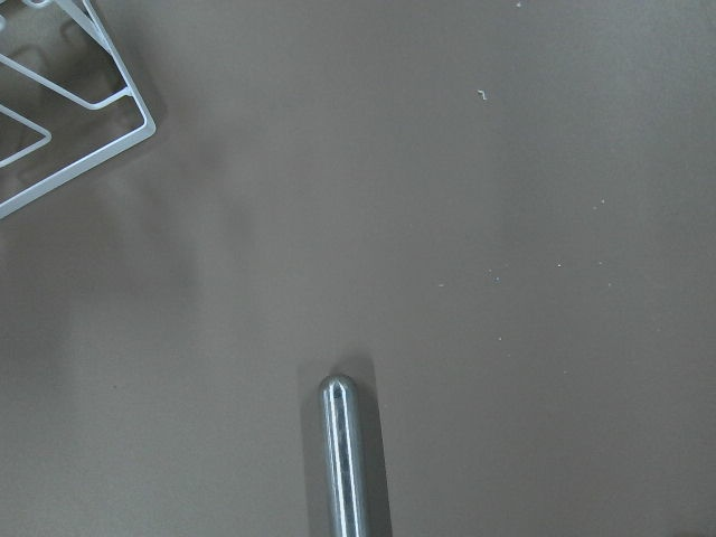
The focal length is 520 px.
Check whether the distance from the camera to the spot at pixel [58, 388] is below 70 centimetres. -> Yes.
